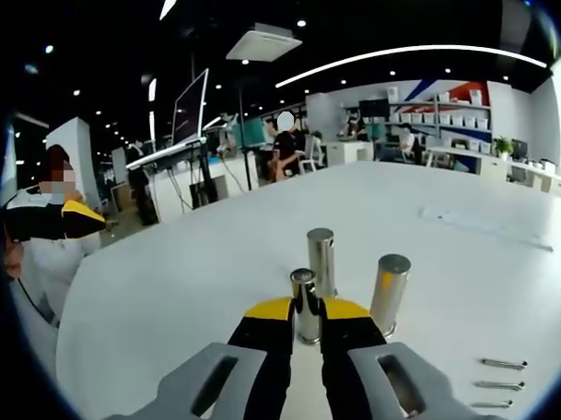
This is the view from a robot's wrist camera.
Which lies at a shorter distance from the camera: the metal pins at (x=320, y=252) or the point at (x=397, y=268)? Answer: point at (x=397, y=268)
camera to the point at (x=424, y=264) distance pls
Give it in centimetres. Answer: 16.2
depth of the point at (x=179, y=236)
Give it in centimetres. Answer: 32.4
